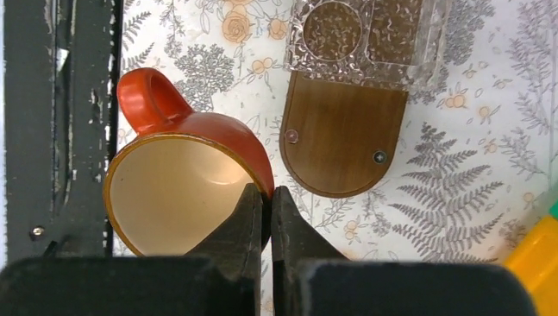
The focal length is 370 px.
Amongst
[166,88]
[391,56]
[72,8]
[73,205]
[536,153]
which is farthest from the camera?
[73,205]

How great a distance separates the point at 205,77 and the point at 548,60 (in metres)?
0.305

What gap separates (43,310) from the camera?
0.102 ft

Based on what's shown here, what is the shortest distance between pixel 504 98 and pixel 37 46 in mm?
452

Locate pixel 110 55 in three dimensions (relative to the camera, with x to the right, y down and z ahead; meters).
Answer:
(-0.168, -0.102, 0.365)

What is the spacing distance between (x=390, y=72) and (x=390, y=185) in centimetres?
14.6

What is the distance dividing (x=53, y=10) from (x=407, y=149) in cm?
37.2

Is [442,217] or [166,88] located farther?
[442,217]

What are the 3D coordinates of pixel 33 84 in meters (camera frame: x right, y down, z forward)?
(-0.255, -0.076, 0.376)

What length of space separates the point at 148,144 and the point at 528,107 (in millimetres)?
331

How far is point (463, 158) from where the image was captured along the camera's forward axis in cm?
34.2

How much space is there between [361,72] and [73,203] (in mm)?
328

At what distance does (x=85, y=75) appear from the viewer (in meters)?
0.370

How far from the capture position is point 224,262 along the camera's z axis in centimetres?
7.6

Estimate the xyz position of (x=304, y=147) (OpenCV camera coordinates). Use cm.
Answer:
(2.2, -1.0, 32.9)

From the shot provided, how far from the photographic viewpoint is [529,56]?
0.323 m

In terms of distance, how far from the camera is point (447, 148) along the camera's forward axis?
34.2 cm

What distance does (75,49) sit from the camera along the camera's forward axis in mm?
367

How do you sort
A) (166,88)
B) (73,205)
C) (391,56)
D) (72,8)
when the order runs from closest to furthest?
(166,88) → (391,56) → (72,8) → (73,205)

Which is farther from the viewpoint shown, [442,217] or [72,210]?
[72,210]

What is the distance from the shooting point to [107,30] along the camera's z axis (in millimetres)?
361

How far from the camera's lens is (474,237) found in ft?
1.152

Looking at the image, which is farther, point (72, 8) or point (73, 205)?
point (73, 205)
